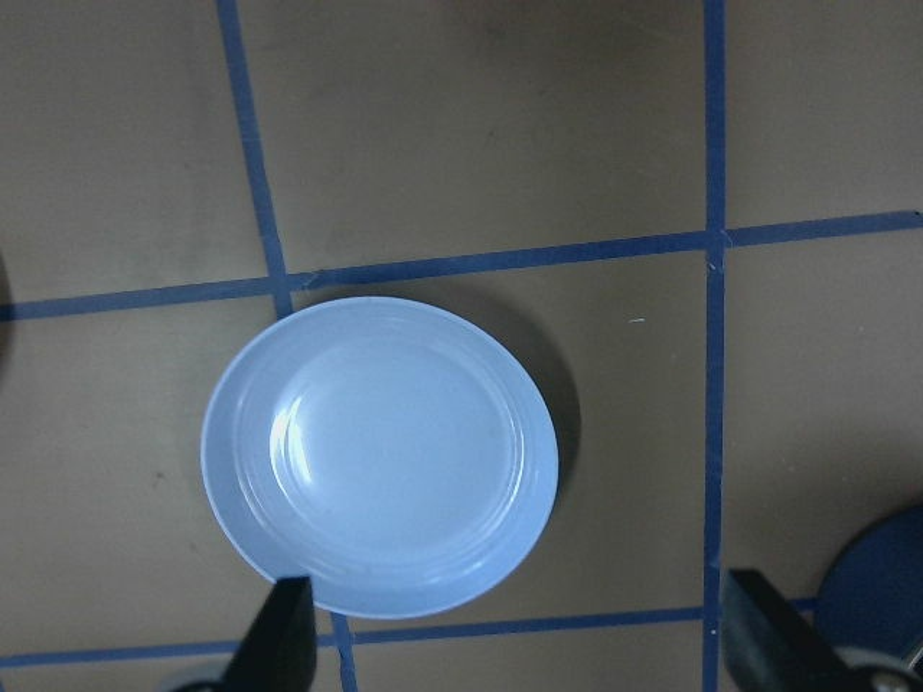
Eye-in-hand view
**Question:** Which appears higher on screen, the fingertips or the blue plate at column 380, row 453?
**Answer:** the blue plate at column 380, row 453

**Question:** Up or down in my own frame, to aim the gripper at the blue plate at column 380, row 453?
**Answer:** down

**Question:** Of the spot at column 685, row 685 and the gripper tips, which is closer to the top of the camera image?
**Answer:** the gripper tips

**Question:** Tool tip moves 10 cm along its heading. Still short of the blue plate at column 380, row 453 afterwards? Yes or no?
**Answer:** yes

